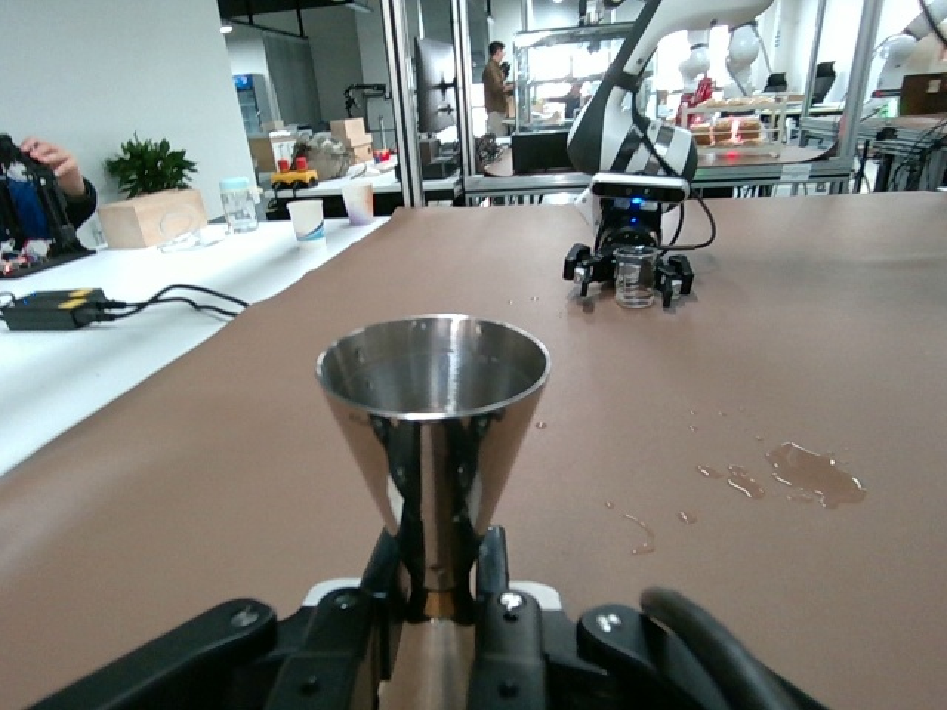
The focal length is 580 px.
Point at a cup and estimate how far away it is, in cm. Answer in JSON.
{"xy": [637, 259], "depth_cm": 63.8}
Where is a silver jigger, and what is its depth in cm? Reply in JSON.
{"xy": [432, 398], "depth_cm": 13.3}
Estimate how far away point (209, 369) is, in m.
0.578
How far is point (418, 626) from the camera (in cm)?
14.0
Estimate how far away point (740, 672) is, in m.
0.089
